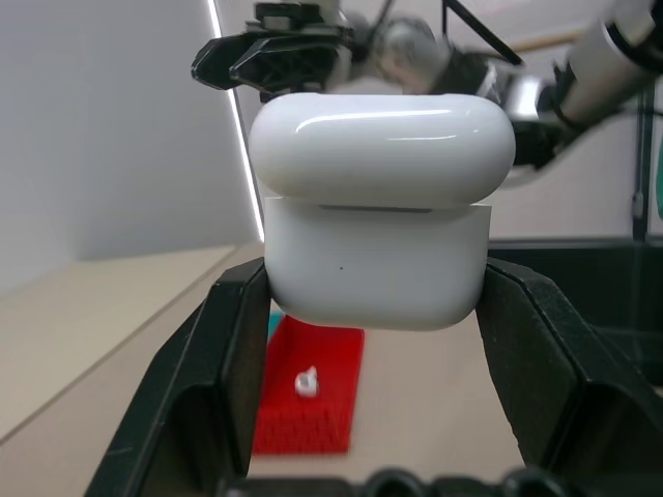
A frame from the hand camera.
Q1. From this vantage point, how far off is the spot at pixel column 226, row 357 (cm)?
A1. Roughly 6.2 cm.

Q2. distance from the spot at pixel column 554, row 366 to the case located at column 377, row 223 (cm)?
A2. That's roughly 4.1 cm.

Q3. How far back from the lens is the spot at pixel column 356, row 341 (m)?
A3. Roughly 0.352 m.

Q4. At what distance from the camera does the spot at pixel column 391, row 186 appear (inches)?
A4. Maybe 3.0 in.

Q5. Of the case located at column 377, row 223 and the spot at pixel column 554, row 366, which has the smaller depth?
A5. The spot at pixel column 554, row 366 is the nearer one.

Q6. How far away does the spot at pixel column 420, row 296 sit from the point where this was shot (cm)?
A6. The camera is 8.7 cm from the spot at pixel column 420, row 296.

